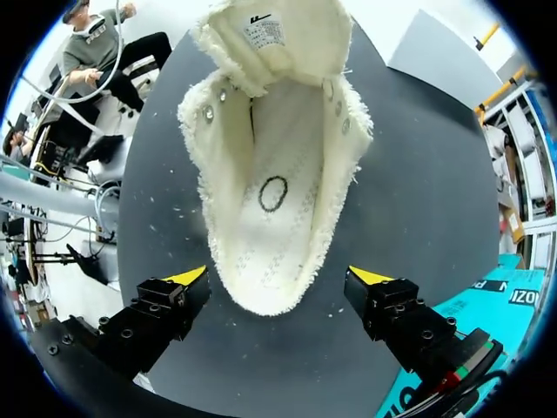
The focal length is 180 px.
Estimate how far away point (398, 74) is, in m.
0.199
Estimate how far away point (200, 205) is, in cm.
16.5
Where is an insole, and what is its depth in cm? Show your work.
Pixel: (271, 243)
Endpoints: (248, 187), (315, 197)
Apparent size = sqrt((315 - 248)^2 + (197 - 187)^2) = 68 px
Actual size: about 5.9 cm
Distance = focal length * actual size / apparent size = 180 * 5.9 / 68 = 15.6 cm
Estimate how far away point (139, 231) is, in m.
0.162
